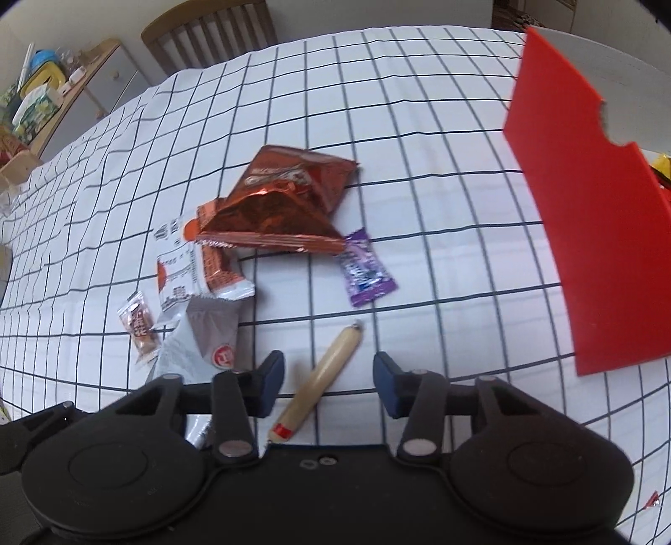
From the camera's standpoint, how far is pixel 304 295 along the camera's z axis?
0.648 feet

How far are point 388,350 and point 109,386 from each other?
22.2 centimetres

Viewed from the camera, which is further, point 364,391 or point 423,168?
point 423,168

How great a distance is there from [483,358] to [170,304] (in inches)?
7.67

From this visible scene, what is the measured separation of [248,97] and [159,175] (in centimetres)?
12.8

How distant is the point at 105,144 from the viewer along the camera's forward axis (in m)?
0.34

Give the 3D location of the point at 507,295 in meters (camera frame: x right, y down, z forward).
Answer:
(0.110, 0.006, 0.172)

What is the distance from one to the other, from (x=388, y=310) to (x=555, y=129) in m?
0.16

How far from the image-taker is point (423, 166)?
216mm

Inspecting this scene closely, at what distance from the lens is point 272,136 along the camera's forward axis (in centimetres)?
25.7

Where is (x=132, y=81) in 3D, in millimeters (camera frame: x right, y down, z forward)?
(-655, -681, 715)

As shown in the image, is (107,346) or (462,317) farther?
(107,346)

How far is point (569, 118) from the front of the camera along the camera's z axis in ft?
0.39

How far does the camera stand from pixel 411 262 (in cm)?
19.2

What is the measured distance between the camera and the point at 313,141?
24.5 centimetres

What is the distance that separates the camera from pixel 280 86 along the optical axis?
0.29 metres

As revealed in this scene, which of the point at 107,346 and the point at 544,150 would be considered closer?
the point at 544,150

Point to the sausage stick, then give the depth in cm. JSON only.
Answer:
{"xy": [321, 384], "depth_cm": 17.0}
